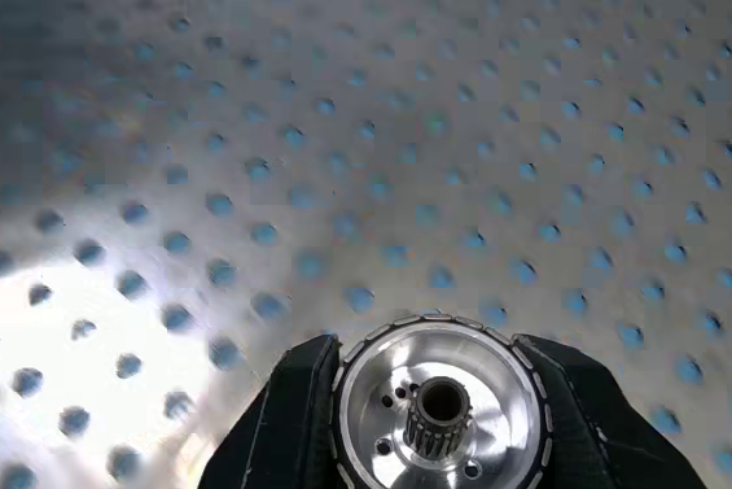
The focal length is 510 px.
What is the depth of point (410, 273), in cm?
13.0
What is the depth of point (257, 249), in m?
0.132
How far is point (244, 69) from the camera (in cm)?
15.9
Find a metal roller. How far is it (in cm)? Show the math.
Location: (438, 432)
Edge pixels: (333, 426), (546, 426)
Span in the image = 546 − 333 = 213 px
Physical span ≈ 3.4 cm
Distance = focal length × physical span / span in the image = 510 × 3.4 / 213 = 8.1 cm
